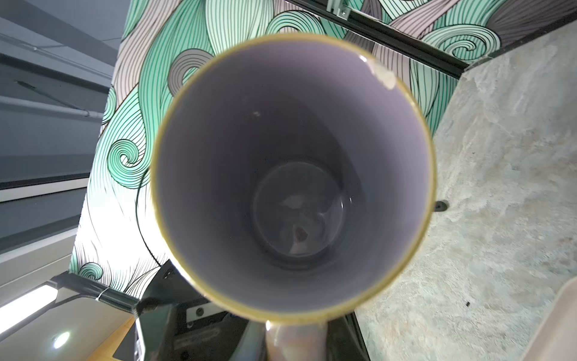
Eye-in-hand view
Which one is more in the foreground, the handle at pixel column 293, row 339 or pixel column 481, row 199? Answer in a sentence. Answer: Between the handle at pixel column 293, row 339 and pixel column 481, row 199, the one closer to the camera is the handle at pixel column 293, row 339.
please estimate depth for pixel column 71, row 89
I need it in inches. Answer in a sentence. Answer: Along the camera's viewing axis, pixel column 71, row 89 is 80.3 in out.
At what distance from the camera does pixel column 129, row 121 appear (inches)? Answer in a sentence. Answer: Relative to the camera, pixel column 129, row 121 sits at a depth of 25.4 in.
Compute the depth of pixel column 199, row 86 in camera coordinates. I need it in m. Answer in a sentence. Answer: Along the camera's viewing axis, pixel column 199, row 86 is 0.067 m out.
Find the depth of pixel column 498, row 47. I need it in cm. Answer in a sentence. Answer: The depth of pixel column 498, row 47 is 44.5 cm.
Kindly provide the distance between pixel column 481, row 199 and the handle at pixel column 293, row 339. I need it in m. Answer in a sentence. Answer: The distance separating pixel column 481, row 199 and the handle at pixel column 293, row 339 is roughly 0.447 m.
